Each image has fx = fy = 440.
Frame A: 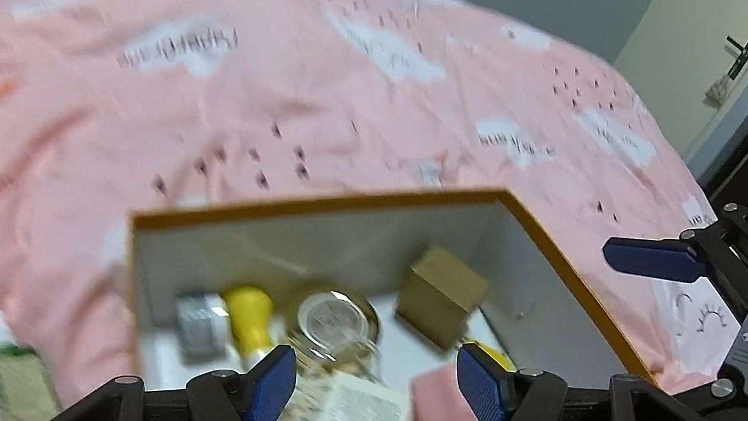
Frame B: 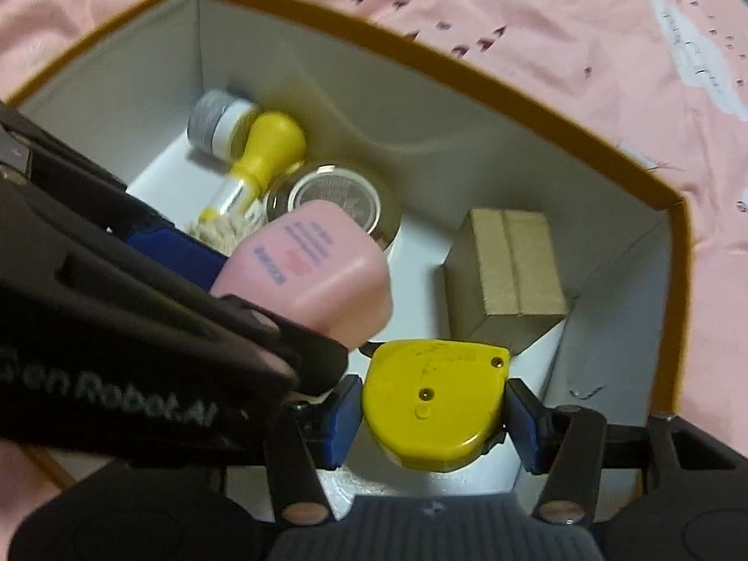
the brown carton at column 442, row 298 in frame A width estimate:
59 mm
